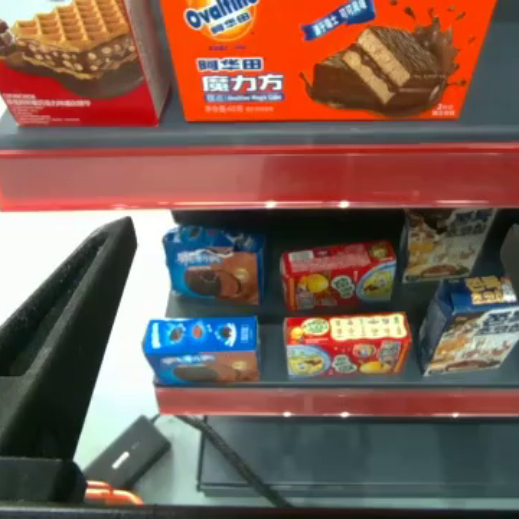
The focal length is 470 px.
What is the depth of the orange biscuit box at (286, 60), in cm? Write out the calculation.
True span ≈ 16.2 cm
Edges: (173, 60), (475, 60)
Span in the image = 475 - 173 = 302 px
Distance = focal length × true span / span in the image = 470 × 16.2 / 302 = 25.2 cm
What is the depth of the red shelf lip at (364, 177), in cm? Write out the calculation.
True span ≈ 3.6 cm
Edges: (364, 146), (364, 207)
Span in the image = 207 - 146 = 61 px
Distance = focal length × true span / span in the image = 470 × 3.6 / 61 = 27.7 cm
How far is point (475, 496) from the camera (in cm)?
93.8
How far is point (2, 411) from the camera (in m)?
0.071
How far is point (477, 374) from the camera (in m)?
0.625
